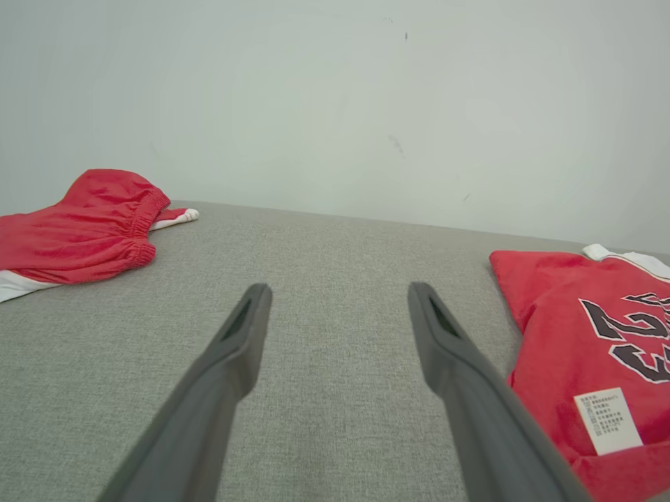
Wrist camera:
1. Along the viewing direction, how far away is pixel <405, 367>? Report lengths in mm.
I'd estimate 239 mm.
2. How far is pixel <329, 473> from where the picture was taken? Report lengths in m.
It's 0.177 m away.
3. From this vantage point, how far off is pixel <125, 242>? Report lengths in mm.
I'd say 304 mm.
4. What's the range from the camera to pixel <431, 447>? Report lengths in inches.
7.7 in, roughly.
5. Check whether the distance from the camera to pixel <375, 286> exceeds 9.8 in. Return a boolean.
true
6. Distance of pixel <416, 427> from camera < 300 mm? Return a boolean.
true
